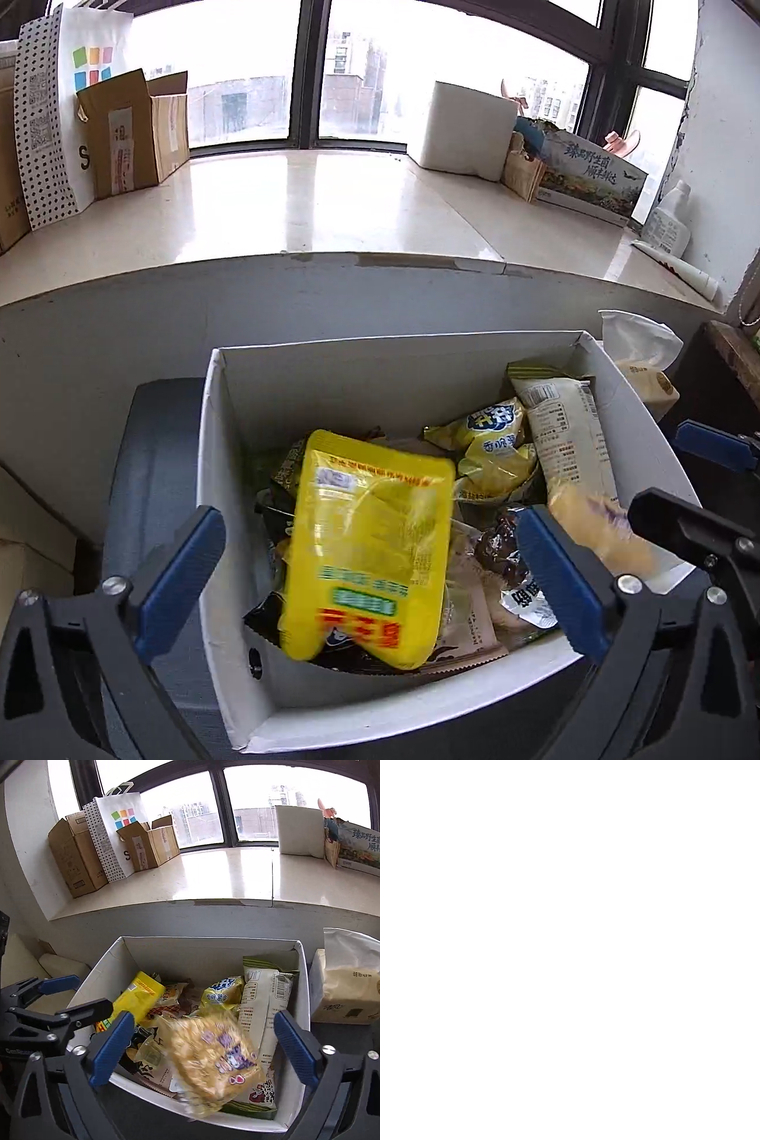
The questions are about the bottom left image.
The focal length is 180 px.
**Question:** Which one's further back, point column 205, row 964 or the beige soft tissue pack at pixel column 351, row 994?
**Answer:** Point column 205, row 964

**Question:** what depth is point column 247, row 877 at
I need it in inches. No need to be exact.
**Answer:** 14 inches

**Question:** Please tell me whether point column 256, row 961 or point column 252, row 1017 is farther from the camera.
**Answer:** Point column 256, row 961

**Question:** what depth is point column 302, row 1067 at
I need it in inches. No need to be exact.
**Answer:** 2 inches

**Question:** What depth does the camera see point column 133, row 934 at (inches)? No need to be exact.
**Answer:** 18 inches

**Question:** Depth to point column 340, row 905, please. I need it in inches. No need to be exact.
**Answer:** 8 inches

